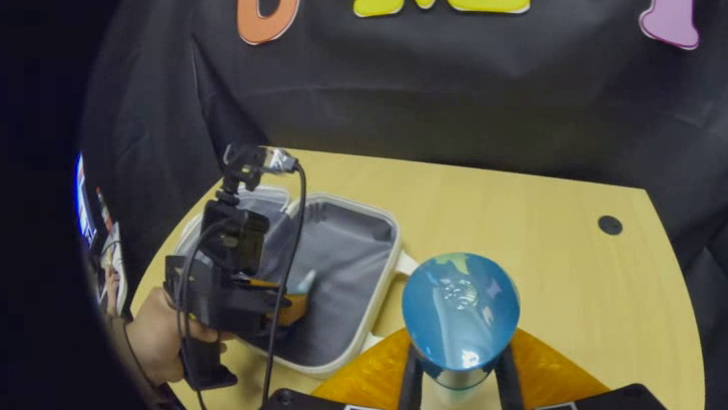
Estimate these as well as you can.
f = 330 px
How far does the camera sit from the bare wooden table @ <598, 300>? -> The camera is separated from the bare wooden table @ <598, 300> by 14.7 inches.
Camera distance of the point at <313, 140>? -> The estimated depth of the point at <313, 140> from the camera is 34.2 inches.
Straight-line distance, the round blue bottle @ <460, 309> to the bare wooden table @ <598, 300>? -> Straight-line distance, the round blue bottle @ <460, 309> to the bare wooden table @ <598, 300>: 17.1 inches.
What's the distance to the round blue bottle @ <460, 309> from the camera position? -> Along the camera's viewing axis, the round blue bottle @ <460, 309> is 3.5 inches out.
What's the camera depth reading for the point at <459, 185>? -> The depth at the point at <459, 185> is 25.9 inches.
